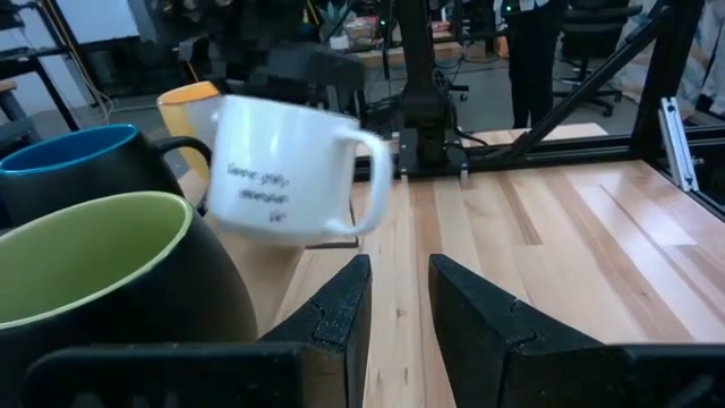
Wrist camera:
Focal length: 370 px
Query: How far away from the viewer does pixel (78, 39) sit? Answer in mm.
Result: Pixel (78, 39) sits 4418 mm from the camera.
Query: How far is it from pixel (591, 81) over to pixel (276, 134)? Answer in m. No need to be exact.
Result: A string stretched from pixel (591, 81) to pixel (276, 134) would measure 0.60 m.
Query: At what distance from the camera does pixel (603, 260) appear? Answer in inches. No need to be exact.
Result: The depth of pixel (603, 260) is 18 in.
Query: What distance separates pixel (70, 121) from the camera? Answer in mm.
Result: The camera sees pixel (70, 121) at a depth of 3727 mm.
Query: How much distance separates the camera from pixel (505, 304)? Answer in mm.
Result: Pixel (505, 304) lies at roughly 73 mm from the camera.
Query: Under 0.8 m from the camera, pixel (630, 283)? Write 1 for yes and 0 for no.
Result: 1
